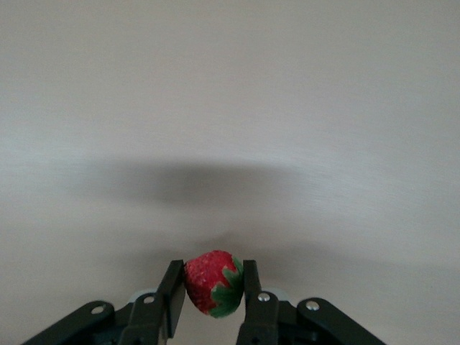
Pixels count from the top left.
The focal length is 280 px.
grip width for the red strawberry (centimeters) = 2.9
